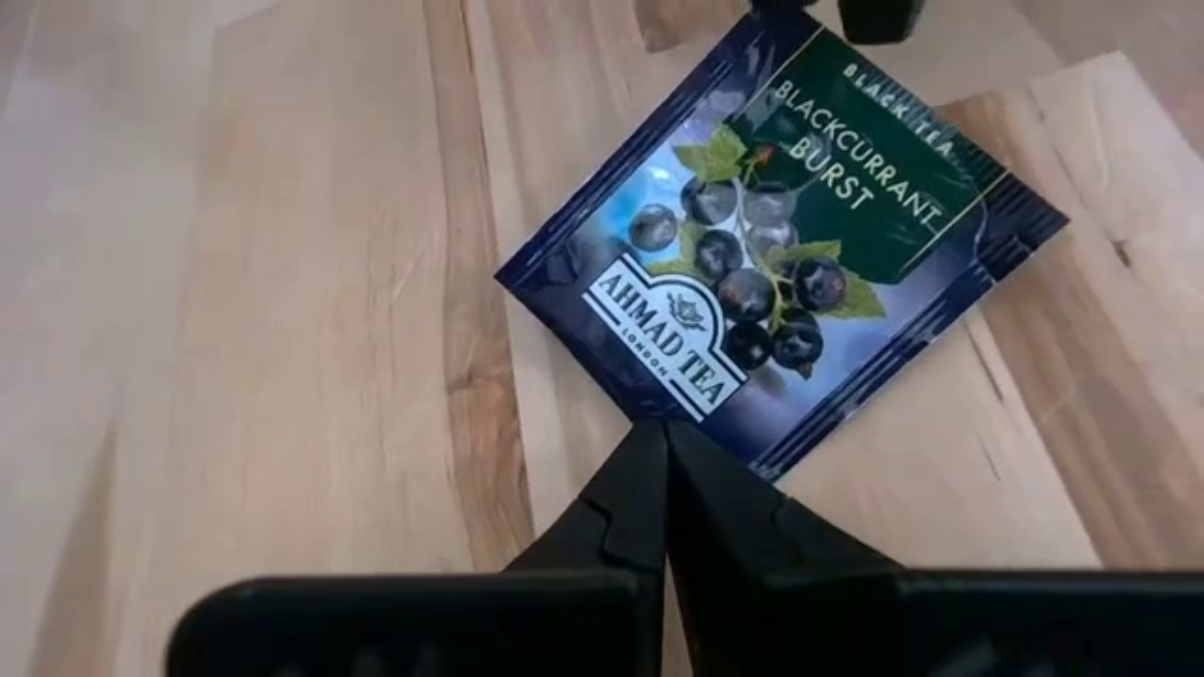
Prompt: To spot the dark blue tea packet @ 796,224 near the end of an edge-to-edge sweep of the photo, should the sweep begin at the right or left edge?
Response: left

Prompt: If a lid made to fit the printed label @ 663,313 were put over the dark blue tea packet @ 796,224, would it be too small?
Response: yes

